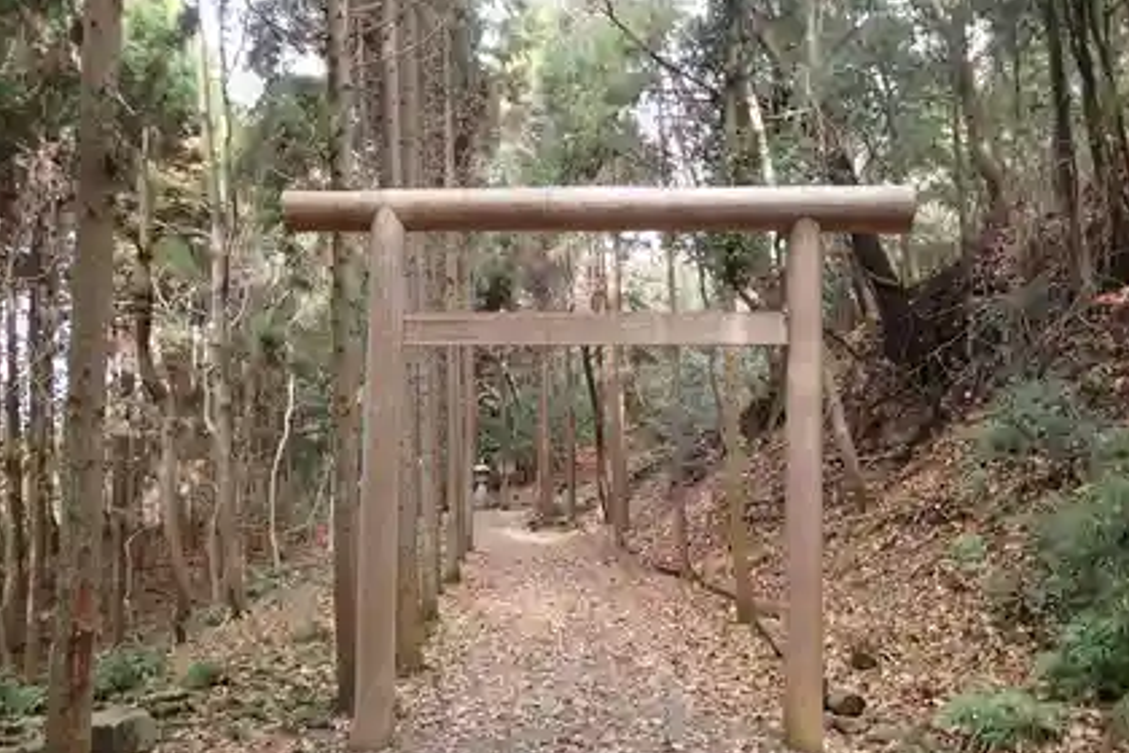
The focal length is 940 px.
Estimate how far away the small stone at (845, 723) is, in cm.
681.4
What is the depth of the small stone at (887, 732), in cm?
650.4
